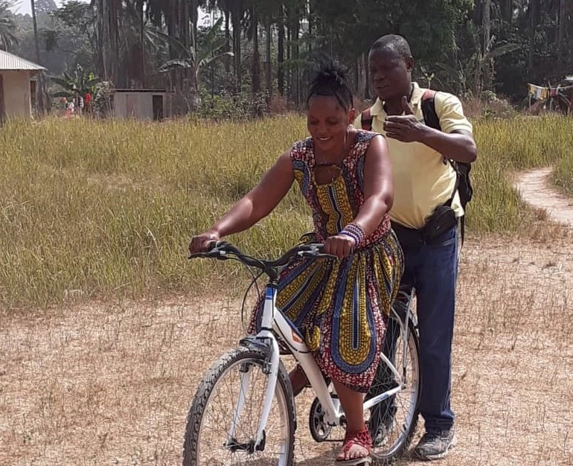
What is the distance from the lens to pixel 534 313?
5824mm

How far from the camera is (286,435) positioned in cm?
293

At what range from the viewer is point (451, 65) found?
3266 centimetres

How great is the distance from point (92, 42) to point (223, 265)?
168 feet

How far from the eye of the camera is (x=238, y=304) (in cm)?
613

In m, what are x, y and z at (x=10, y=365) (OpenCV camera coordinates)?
(-1.63, 0.79, 4.90)

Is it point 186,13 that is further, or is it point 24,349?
point 186,13

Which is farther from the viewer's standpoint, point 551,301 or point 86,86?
point 86,86

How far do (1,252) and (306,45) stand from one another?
34.8m

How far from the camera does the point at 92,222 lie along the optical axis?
796 centimetres

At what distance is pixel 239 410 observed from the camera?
2715 mm

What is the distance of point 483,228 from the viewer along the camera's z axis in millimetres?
8695

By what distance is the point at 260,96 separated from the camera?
2834 cm

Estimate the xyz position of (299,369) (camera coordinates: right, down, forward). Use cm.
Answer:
(5, 51, 310)

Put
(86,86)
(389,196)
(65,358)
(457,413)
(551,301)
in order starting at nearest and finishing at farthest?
(389,196) → (457,413) → (65,358) → (551,301) → (86,86)

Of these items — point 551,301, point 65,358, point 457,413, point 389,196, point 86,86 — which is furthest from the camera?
point 86,86

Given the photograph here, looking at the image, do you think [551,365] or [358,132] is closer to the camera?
[358,132]

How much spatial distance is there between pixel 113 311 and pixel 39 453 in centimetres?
238

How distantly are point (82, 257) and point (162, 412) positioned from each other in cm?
314

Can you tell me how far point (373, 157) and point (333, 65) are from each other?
341 mm

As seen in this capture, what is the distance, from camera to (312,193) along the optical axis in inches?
116

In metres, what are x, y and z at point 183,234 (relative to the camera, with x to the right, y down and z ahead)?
(-0.96, 0.01, 7.75)

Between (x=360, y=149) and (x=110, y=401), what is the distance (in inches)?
85.5
